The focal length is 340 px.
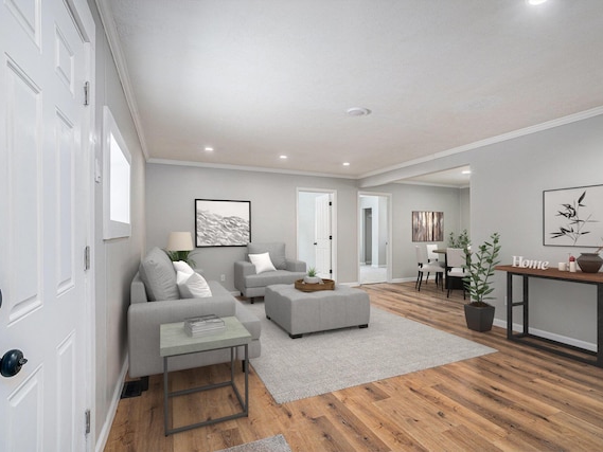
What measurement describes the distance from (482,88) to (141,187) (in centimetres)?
450

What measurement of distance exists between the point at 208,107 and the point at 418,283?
5694mm

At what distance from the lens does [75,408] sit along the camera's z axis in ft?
4.74

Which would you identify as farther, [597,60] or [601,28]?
[597,60]

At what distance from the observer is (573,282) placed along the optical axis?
3312 millimetres

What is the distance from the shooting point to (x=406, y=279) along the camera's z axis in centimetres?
811

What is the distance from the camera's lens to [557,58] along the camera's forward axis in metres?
2.31

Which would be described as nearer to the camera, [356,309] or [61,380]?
[61,380]

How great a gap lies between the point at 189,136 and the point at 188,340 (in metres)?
3.03

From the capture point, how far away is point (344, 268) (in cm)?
740

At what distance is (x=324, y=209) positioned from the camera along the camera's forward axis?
24.9ft

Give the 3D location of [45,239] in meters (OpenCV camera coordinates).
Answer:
(-0.83, 0.05, 1.13)

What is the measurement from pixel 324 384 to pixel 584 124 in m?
3.70

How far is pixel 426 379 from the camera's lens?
2.77 m

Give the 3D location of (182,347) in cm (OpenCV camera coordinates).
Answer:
(-72, 75, 209)

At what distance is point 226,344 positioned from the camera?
2189 millimetres

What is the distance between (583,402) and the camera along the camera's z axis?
2.35m

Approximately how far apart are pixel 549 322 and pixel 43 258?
4.61 meters

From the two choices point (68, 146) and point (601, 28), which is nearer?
point (68, 146)

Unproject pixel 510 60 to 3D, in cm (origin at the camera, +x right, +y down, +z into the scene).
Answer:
(151, -119, 236)

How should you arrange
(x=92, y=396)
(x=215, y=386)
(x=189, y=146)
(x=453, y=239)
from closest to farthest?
(x=92, y=396) < (x=215, y=386) < (x=189, y=146) < (x=453, y=239)

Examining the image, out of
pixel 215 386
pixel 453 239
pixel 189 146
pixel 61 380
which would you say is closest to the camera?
pixel 61 380

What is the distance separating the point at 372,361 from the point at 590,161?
3039mm
